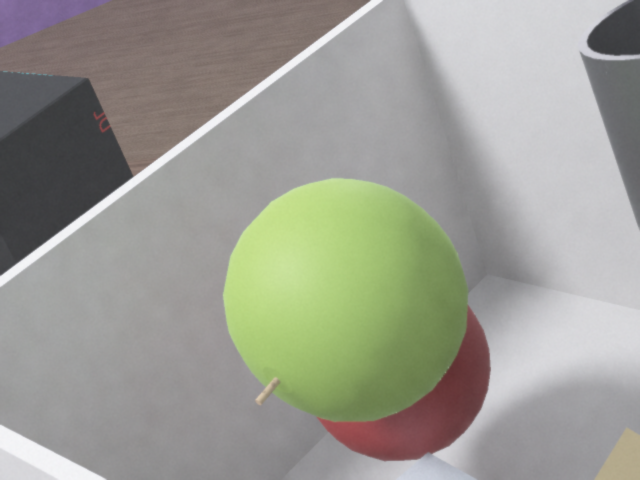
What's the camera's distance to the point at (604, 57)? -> about 0.398 meters
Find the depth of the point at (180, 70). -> about 3.271 meters
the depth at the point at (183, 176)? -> about 0.517 meters
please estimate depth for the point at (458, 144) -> about 0.625 meters
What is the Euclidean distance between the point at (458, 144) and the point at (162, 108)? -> about 2.529 meters
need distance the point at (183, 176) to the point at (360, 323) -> about 0.152 meters
